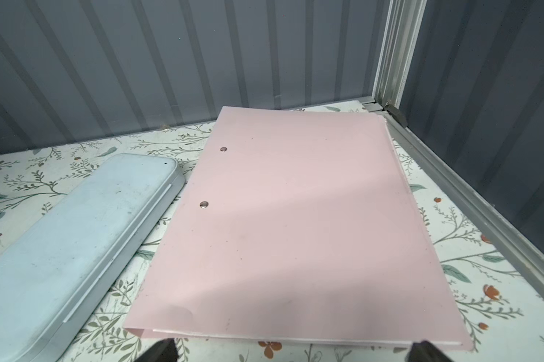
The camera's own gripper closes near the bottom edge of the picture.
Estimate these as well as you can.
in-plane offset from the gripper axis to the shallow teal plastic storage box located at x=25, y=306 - 18.3cm to the left, 3.9cm down
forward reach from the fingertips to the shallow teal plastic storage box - 5.7cm
